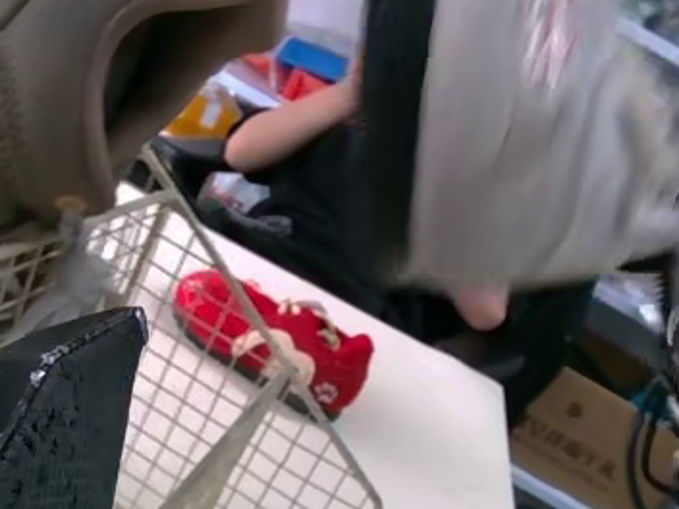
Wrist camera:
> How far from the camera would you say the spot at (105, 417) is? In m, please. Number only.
0.087
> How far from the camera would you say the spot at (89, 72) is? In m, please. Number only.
0.186
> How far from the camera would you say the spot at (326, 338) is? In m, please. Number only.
0.572
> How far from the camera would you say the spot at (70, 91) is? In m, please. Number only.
0.186
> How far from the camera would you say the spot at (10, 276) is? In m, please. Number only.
0.201
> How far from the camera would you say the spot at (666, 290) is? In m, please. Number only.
0.256
